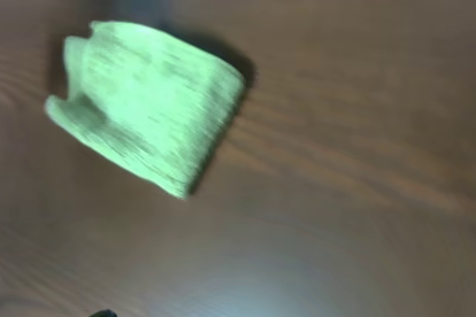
### Quick check: width of the green cloth seen at (147, 109) (centimeters)? Roughly is fine. Just the number.
12

### How far does the green cloth seen at (147, 109) lie from the point of view of this shot (centimeters)? Roughly is fine. Just the number.
33

